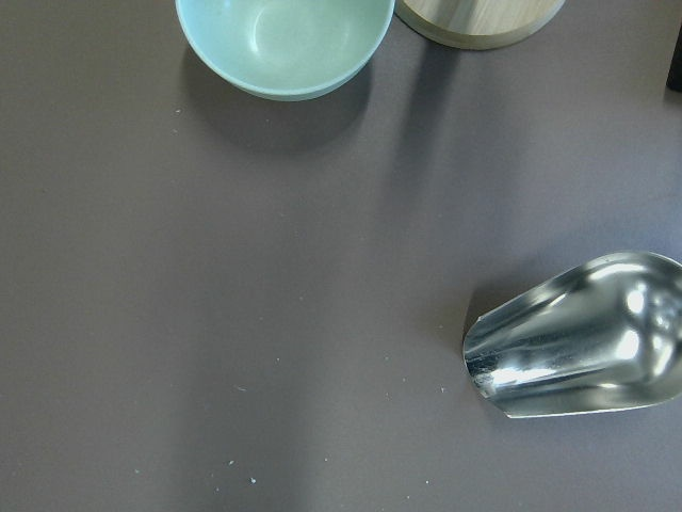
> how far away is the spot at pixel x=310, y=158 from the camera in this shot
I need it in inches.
13.8
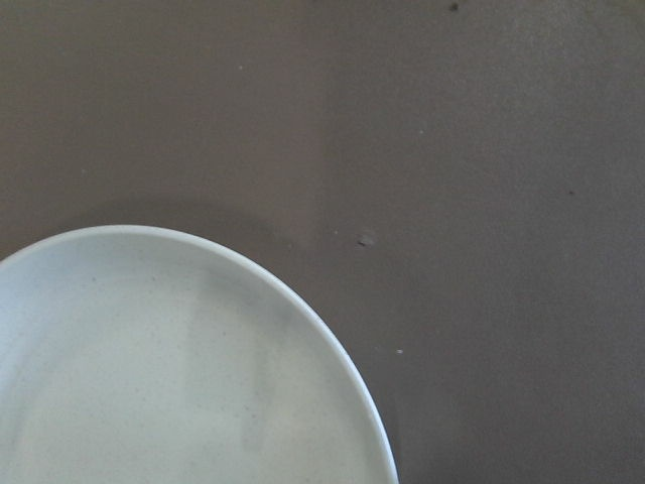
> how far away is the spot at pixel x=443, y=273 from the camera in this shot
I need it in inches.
6.8
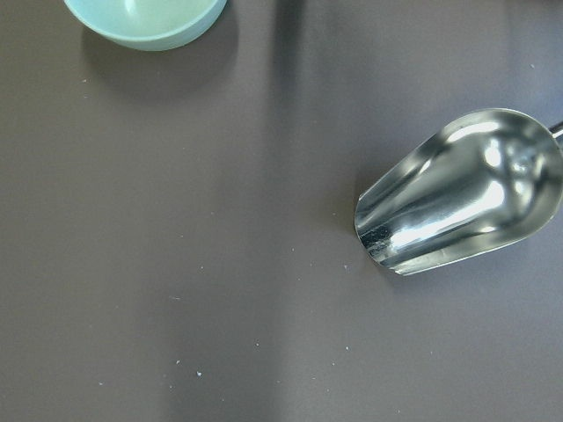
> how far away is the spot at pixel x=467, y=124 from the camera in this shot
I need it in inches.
11.7
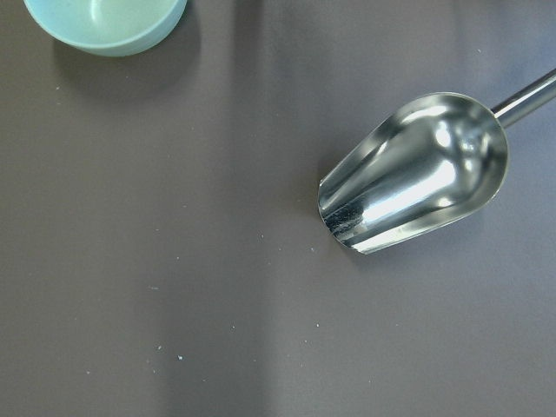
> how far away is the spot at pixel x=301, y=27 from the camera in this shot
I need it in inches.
14.1
